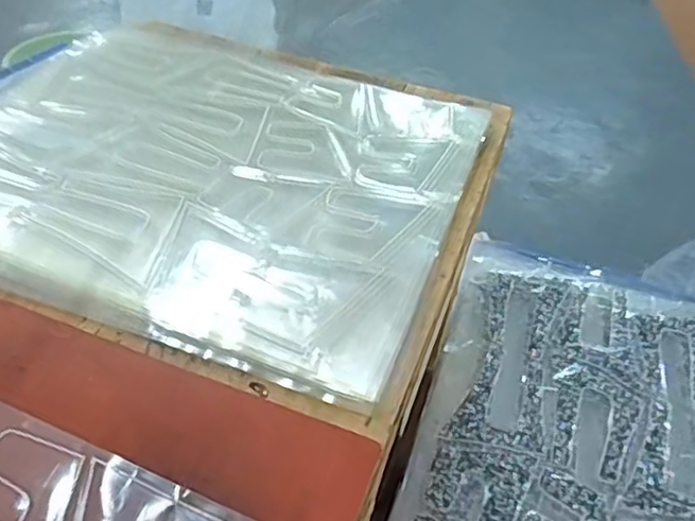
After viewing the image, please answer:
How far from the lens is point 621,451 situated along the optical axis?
0.772m

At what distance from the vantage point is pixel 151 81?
2.677 ft

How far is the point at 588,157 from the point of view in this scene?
203.5 centimetres

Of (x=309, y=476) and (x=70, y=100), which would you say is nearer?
(x=309, y=476)

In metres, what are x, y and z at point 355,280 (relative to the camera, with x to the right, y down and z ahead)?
(0.007, 0.018, 0.611)

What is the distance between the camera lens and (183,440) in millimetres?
488

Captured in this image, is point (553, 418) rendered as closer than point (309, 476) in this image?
No

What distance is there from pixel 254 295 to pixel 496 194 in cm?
136.2

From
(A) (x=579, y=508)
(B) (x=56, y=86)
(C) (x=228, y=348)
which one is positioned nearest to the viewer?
(C) (x=228, y=348)

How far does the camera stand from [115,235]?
2.055ft

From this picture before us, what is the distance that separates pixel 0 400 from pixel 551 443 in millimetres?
567

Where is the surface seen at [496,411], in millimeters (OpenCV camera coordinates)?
(171, 173, 794)

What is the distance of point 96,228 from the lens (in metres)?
0.633

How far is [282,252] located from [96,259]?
0.172 m

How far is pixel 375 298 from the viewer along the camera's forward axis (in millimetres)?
596

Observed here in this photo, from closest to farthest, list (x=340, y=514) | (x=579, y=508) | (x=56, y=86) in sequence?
(x=340, y=514)
(x=579, y=508)
(x=56, y=86)

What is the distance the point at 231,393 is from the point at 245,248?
0.523ft

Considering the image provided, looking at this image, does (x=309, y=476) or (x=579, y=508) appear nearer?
(x=309, y=476)

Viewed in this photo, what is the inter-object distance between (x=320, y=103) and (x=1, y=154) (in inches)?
14.39

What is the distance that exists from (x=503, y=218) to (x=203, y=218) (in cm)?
129.7

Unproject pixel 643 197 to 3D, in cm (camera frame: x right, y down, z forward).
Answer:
(83.2, -17.9, 189.6)

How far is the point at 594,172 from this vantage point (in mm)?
1966

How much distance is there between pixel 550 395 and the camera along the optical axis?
813 mm
